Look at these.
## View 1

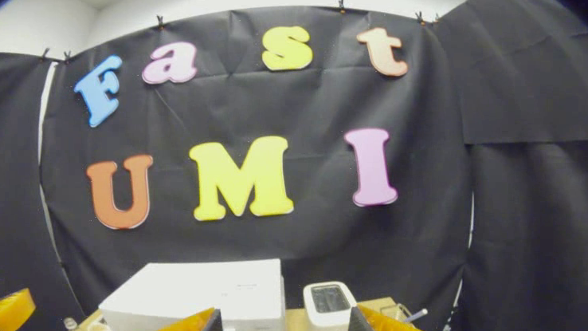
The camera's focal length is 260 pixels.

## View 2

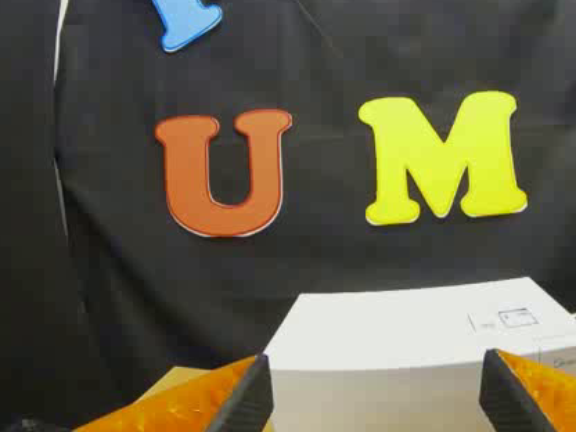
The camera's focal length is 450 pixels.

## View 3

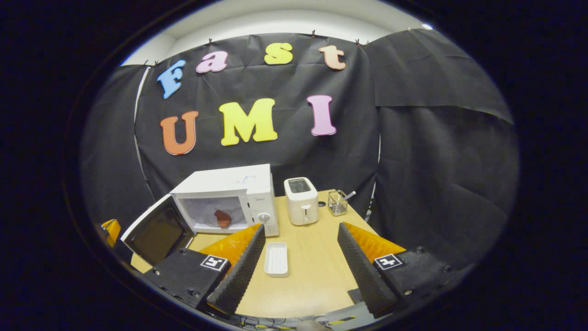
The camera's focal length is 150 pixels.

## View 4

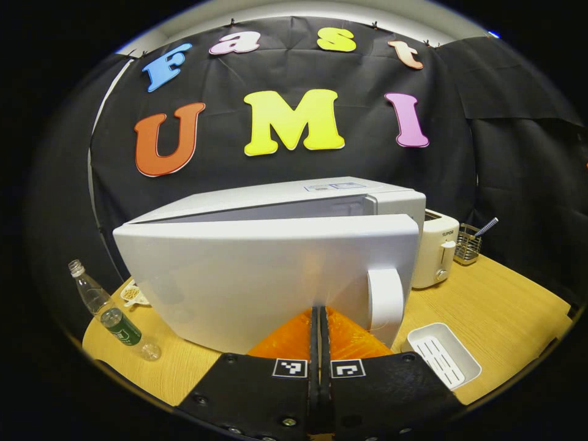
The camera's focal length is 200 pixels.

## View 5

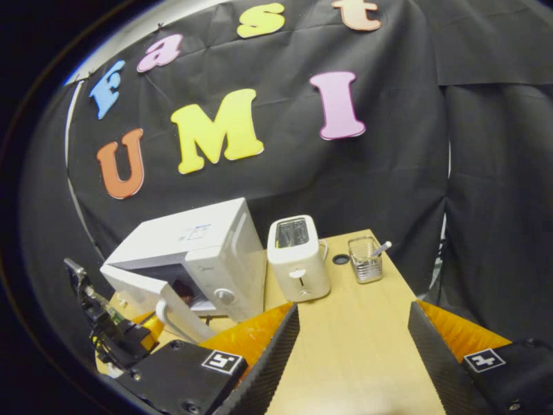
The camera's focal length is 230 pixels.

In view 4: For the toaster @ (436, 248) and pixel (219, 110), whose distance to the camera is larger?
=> pixel (219, 110)
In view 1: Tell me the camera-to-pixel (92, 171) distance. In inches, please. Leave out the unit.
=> 29.2
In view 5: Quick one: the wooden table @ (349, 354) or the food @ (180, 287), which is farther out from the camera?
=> food
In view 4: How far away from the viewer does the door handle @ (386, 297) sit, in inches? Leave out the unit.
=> 4.3
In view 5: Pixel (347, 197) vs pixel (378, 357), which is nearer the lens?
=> pixel (378, 357)
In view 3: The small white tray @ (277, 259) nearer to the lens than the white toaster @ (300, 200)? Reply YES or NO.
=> YES.
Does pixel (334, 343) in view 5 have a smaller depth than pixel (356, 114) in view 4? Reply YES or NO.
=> YES.
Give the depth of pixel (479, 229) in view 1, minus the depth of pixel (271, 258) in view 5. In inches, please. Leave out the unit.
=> 11.6
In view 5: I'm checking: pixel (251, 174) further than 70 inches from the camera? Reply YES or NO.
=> NO.
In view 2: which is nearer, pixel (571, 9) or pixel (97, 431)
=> pixel (97, 431)
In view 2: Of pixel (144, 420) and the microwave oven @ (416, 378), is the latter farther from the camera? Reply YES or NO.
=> YES.
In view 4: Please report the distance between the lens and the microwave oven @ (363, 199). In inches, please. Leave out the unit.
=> 7.9
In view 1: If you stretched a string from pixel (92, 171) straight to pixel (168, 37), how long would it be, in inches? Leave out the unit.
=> 28.4
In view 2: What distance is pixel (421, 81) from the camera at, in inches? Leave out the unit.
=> 33.5
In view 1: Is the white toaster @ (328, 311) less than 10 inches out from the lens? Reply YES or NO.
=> NO.
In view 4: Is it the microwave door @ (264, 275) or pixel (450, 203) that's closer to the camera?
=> microwave door @ (264, 275)
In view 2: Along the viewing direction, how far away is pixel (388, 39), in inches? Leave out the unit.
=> 33.6
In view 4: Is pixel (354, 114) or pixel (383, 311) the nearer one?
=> pixel (383, 311)
